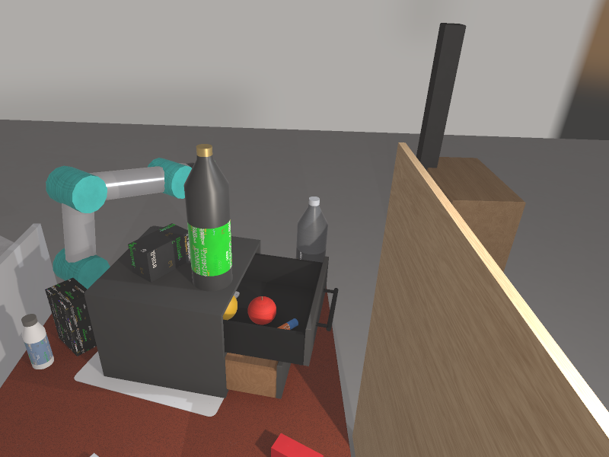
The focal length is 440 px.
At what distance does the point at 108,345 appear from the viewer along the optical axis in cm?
99.5

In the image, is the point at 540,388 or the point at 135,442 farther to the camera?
the point at 135,442

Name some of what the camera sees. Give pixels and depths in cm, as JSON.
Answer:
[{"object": "bottle", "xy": [208, 222], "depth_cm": 88.0}, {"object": "box", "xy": [71, 315], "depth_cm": 104.7}]

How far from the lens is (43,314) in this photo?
132.8cm

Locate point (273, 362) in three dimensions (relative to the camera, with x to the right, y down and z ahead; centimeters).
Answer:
(-7.6, 33.1, 109.4)

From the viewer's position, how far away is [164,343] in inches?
37.83

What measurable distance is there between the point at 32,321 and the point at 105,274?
0.660 ft

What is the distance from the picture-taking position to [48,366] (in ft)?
3.501

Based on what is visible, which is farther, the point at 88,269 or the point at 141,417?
the point at 88,269

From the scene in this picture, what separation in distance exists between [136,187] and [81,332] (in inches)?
15.38

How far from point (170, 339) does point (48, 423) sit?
30.7 cm

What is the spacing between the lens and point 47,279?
4.415ft

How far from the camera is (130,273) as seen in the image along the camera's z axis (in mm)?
1003

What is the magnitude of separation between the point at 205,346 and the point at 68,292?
390mm

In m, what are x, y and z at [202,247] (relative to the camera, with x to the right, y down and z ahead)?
(-0.209, 0.038, 0.907)

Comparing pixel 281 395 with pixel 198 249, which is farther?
pixel 281 395

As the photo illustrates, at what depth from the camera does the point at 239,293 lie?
1.134 meters

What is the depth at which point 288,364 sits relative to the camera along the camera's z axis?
1.060m
